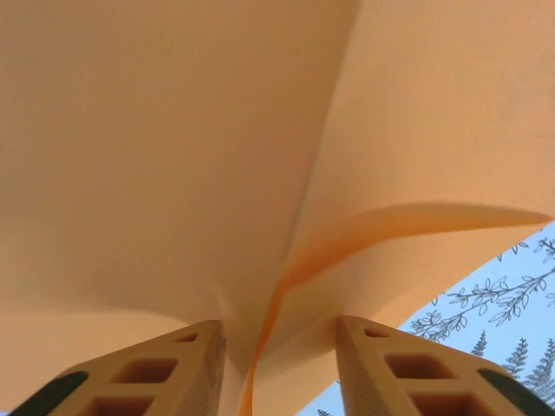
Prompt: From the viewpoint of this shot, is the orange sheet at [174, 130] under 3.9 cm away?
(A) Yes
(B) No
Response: B

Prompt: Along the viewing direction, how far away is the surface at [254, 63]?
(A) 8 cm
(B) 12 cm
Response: A

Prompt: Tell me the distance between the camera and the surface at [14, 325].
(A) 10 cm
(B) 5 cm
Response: A

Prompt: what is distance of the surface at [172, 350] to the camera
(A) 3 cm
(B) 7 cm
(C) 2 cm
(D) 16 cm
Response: B

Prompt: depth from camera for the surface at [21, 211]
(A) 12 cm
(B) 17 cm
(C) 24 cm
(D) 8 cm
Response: D

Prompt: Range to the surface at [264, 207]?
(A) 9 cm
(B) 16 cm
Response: A

